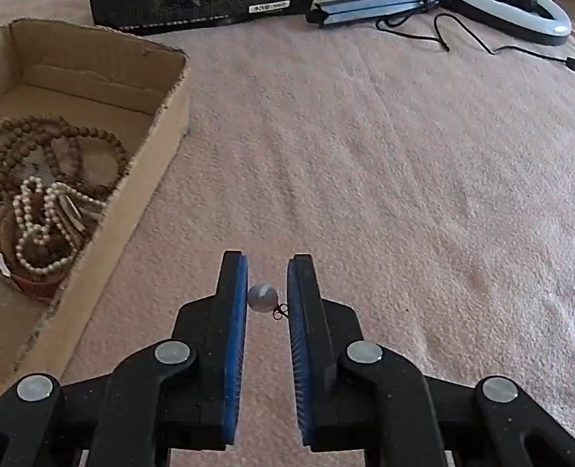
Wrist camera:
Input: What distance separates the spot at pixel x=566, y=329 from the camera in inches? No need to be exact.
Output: 10 in.
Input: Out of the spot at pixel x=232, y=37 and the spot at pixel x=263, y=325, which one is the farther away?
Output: The spot at pixel x=232, y=37.
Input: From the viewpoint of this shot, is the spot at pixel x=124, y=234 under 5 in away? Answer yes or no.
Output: No.
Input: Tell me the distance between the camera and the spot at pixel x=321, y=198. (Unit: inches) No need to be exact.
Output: 11 in.
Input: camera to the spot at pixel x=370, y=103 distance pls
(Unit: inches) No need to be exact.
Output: 14 in.
